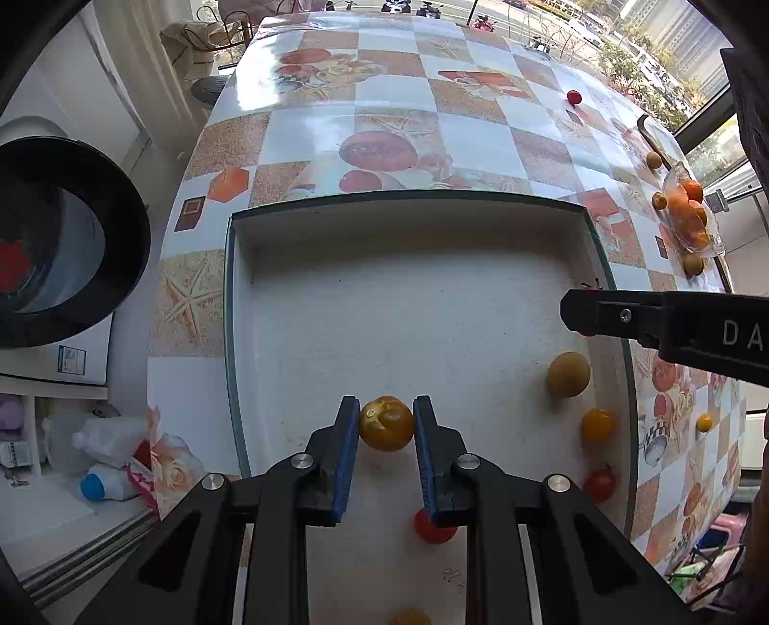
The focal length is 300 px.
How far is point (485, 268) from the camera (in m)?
0.167
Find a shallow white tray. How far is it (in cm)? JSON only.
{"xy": [404, 296], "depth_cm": 15.7}
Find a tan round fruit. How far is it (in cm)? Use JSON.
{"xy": [570, 369], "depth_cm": 13.8}
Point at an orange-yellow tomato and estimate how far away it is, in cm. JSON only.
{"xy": [385, 417], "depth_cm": 11.5}
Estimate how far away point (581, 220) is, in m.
0.155
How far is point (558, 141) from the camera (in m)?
0.210
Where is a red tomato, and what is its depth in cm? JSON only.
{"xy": [433, 534], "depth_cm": 11.6}
